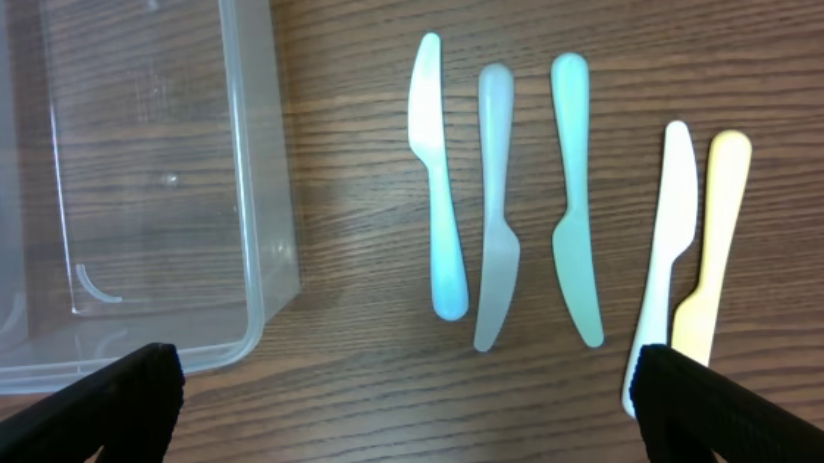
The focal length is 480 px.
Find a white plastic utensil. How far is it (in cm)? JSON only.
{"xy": [497, 81], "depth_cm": 29.4}
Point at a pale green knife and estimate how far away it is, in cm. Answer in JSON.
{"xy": [569, 71], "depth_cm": 28.8}
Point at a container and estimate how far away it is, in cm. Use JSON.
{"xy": [105, 58], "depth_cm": 32.3}
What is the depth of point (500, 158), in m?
0.293
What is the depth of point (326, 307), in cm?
30.3
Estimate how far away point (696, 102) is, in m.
0.283
